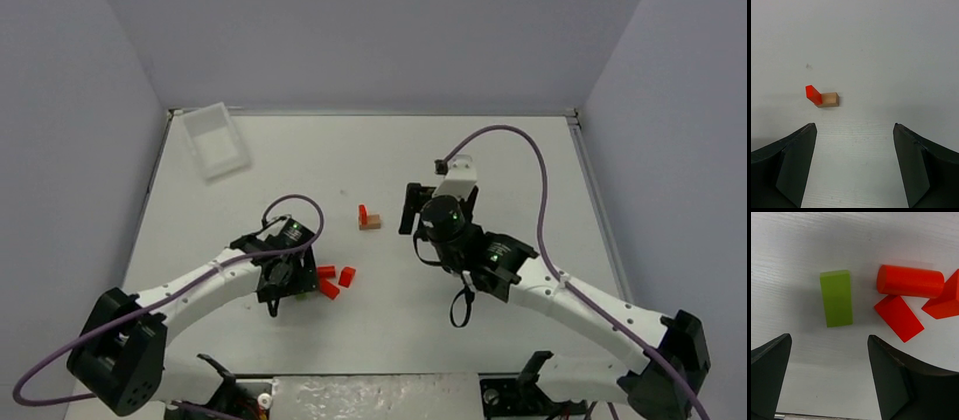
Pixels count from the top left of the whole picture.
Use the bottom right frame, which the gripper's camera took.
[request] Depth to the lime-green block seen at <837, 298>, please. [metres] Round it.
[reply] In camera coordinates, the lime-green block seen at <837, 298> has a depth of 0.15 m.
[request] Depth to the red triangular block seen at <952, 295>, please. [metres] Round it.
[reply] In camera coordinates, the red triangular block seen at <952, 295> has a depth of 0.15 m.
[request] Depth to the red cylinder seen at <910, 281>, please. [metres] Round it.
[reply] In camera coordinates, the red cylinder seen at <910, 281> has a depth of 0.14 m.
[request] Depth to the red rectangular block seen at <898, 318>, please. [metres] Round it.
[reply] In camera coordinates, the red rectangular block seen at <898, 318> has a depth of 0.16 m.
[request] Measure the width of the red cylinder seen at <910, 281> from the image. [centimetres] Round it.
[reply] Side to side, the width of the red cylinder seen at <910, 281> is about 2 cm.
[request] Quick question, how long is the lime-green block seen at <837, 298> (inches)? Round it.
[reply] The physical length of the lime-green block seen at <837, 298> comes to roughly 2 in.
